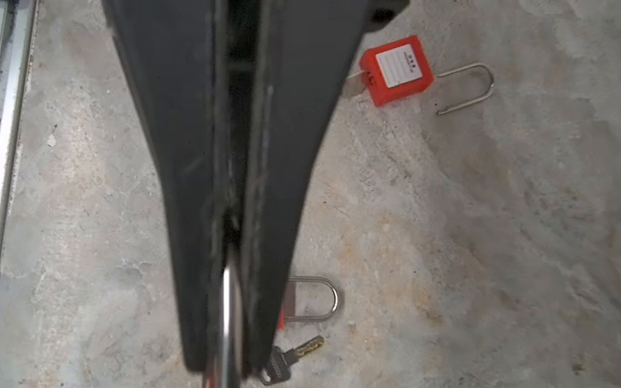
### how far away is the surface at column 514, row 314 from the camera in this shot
37.3 cm

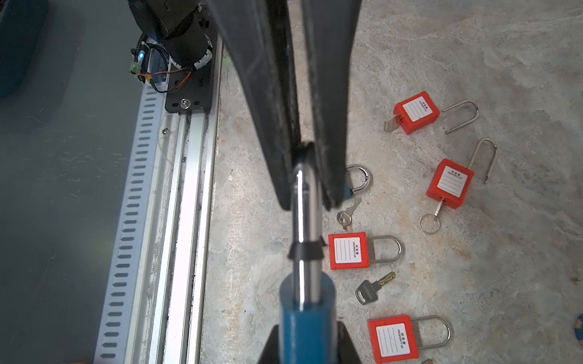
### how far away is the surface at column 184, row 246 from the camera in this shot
36.6 cm

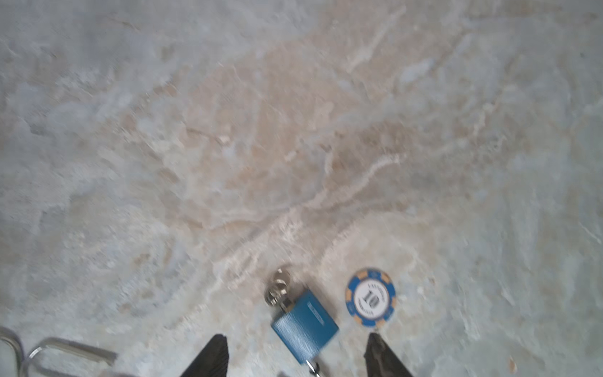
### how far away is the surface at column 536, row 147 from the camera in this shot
22.6 cm

